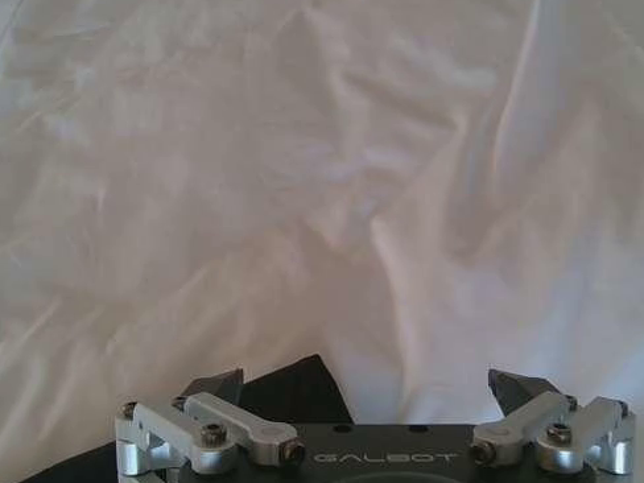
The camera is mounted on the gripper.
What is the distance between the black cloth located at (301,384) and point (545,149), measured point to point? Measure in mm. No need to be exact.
They're about 234 mm apart.

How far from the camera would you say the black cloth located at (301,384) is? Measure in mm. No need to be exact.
268 mm or so.

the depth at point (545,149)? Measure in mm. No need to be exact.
I'd estimate 356 mm.

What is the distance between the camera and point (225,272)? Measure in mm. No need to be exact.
I'd estimate 373 mm.

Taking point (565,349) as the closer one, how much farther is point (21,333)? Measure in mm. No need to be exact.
I'd say 115 mm.

